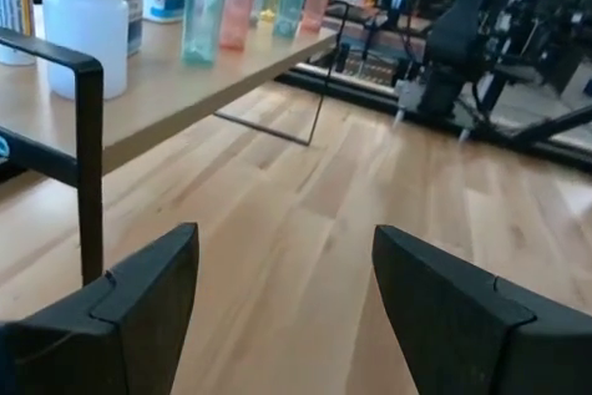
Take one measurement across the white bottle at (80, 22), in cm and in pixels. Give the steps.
Real span: about 3.2 cm
Edge pixels: (45, 23), (127, 21)
Span in the image = sqrt((127 - 45)^2 + (23 - 21)^2) = 82 px
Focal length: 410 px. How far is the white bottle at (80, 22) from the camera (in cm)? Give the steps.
Depth = focal length * real span / span in the image = 410 * 3.2 / 82 = 16.0 cm
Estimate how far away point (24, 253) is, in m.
0.286
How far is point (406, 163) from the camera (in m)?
0.535
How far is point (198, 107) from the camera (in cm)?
19.8
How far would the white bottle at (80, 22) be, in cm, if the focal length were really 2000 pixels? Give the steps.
Depth = focal length * real span / span in the image = 2000 * 3.2 / 82 = 78.0 cm
